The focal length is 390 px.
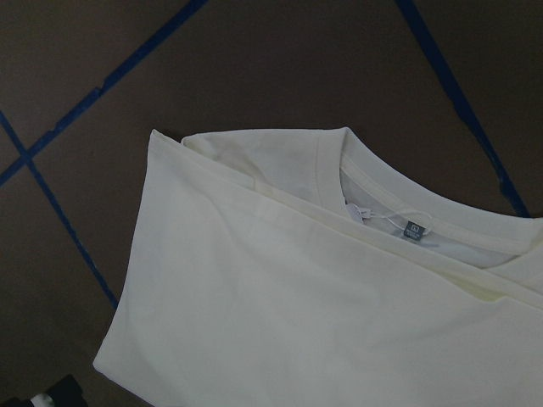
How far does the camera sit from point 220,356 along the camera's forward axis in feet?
1.30

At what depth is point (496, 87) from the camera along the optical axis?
280 millimetres

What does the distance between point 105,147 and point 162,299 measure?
0.544ft

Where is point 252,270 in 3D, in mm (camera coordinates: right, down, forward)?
(-19, 64, 367)

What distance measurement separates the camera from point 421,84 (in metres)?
0.29

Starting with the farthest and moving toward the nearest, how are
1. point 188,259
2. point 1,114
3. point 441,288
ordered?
1. point 1,114
2. point 188,259
3. point 441,288

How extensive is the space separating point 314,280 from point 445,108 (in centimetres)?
17.7

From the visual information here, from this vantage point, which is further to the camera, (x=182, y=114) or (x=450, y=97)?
(x=182, y=114)

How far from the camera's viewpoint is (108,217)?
409 mm

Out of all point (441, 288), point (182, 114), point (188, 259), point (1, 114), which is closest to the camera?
point (441, 288)

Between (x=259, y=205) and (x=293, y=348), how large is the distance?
0.458 feet

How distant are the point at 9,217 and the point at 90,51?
222 millimetres

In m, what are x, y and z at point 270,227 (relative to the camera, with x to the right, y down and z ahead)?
(-0.002, 0.023, 0.352)

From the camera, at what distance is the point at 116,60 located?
0.36 meters

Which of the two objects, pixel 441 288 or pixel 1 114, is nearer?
pixel 441 288

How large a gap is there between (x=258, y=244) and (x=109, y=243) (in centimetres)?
16.9

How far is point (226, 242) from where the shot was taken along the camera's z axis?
0.37 m

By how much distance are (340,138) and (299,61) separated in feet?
0.23

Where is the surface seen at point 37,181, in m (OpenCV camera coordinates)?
(-0.256, -0.022, 0.427)

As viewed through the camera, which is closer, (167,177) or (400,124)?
(400,124)

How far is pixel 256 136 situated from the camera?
33.9cm

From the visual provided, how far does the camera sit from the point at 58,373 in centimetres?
48.6

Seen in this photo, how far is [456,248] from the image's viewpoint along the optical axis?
31.0cm
